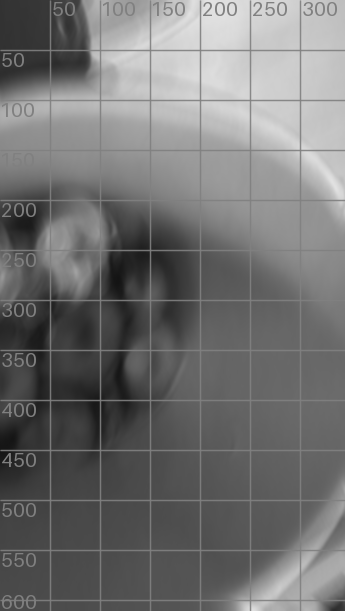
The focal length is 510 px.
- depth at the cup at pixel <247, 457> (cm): 10.2
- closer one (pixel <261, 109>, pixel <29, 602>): pixel <29, 602>
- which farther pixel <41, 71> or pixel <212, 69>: pixel <212, 69>
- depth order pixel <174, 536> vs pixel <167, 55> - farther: pixel <167, 55>
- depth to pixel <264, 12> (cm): 36.8
